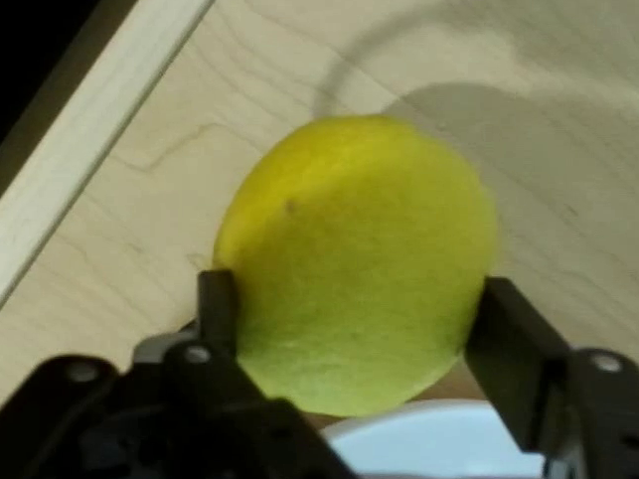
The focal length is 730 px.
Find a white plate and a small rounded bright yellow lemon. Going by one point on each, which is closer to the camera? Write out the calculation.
White plate: at (439, 441), depth ≈ 28.3 cm
Small rounded bright yellow lemon: at (355, 238), depth ≈ 15.4 cm
Compare the depths: 15.4 < 28.3
Closer: small rounded bright yellow lemon
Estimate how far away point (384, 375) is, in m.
0.16
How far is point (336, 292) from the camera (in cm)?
15.5
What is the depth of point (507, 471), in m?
0.30
